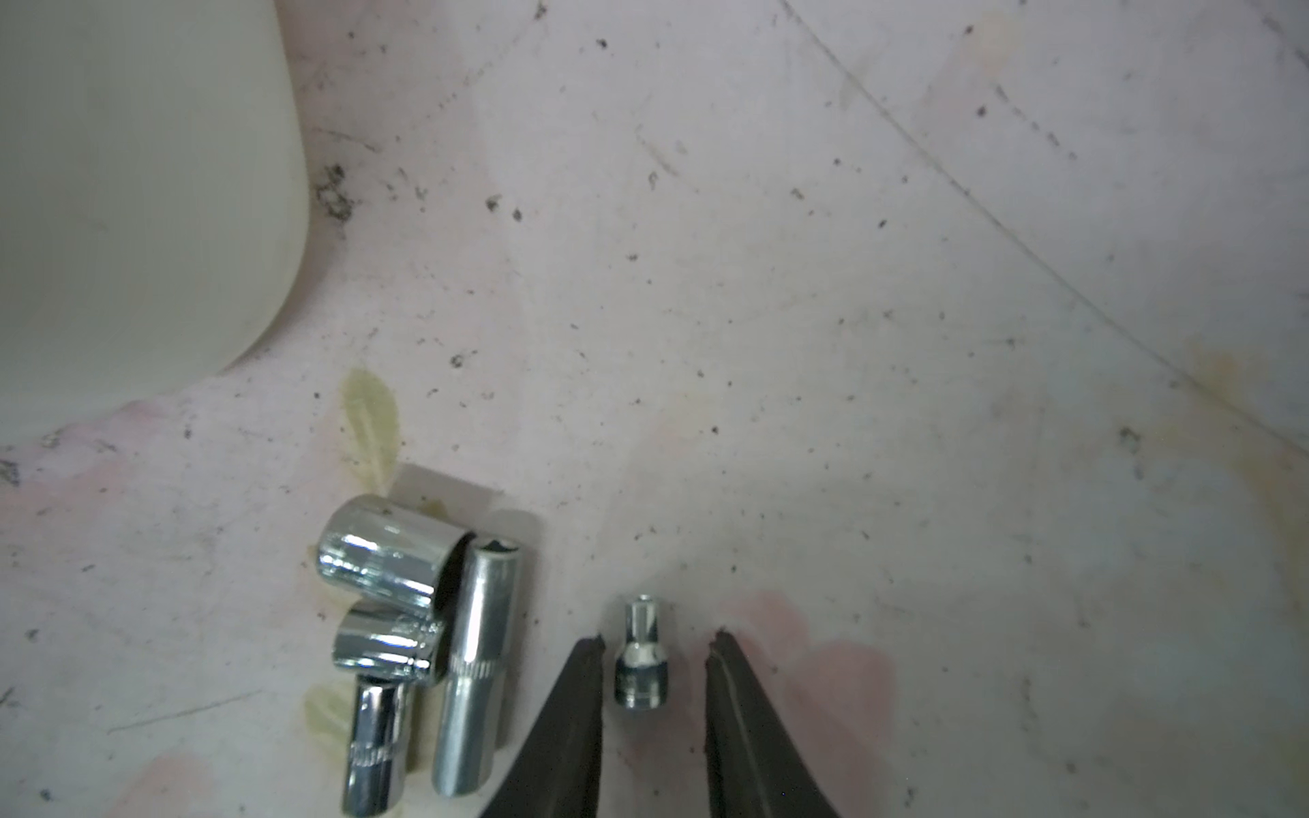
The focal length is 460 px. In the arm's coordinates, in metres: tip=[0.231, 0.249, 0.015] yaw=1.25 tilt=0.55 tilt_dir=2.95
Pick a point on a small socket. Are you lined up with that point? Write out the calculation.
Small socket: pixel (641, 658)
Spot straight below the gripper: (651, 661)
Error right in the image ≈ -0.002 m
Error up in the image ≈ 0.000 m
Image right, in the arm's axes = (cos(yaw), sin(yaw)) = (cos(1.25), sin(1.25)) = (0.315, 0.949)
Image up, in the arm's axes = (-sin(yaw), cos(yaw)) = (-0.949, 0.315)
Move = error right × image right + error up × image up = -0.002 × (0.315, 0.949) + 0.000 × (-0.949, 0.315) = (-0.001, -0.002) m
Goal = tip + move = (0.231, 0.249) + (-0.001, -0.002) = (0.230, 0.247) m
Length of the move = √((-0.001)² + (-0.002)²) = 0.002 m
Lined up (within 0.02 m)? 0.002 < 0.02, so yes
